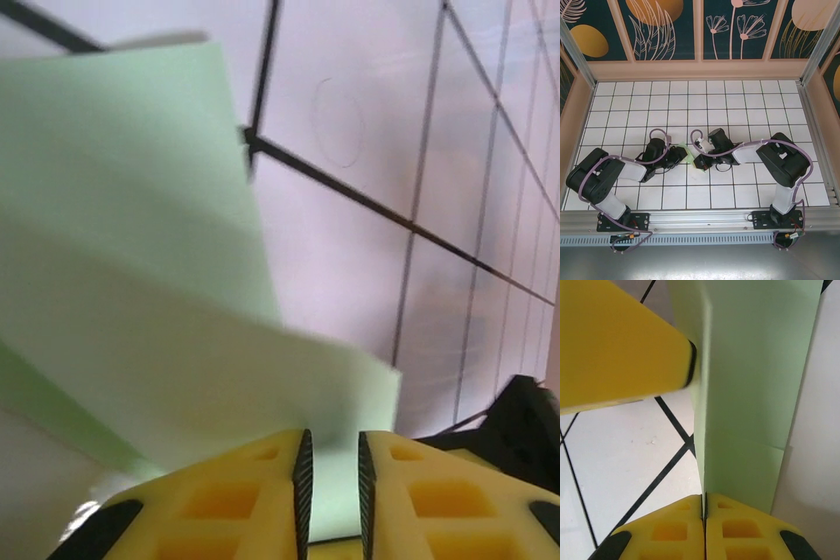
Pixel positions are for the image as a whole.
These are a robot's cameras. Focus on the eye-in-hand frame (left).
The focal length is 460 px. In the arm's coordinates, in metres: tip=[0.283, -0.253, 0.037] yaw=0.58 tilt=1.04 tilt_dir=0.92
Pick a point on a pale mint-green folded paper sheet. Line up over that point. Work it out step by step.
Pale mint-green folded paper sheet: pixel (135, 233)
Spot straight below the gripper: (264, 427)
Gap right in the picture ~ -0.021 m
Gap up in the picture ~ 0.045 m
Picture right, in the arm's axes = (cos(yaw), sin(yaw)) = (cos(0.58), sin(0.58)) = (0.836, 0.548)
Picture up, in the arm's axes = (-sin(yaw), cos(yaw)) = (-0.548, 0.836)
Move = gap right * picture right + gap up * picture up = -0.021 * (0.836, 0.548) + 0.045 * (-0.548, 0.836) = (-0.042, 0.026) m
Goal = tip + move = (0.283, -0.253) + (-0.042, 0.026) = (0.241, -0.227) m
Distance to move = sqrt((-0.042)**2 + 0.026**2) = 0.049 m
Lined up to begin with (within 0.02 m)? 0.049 >= 0.02, so no
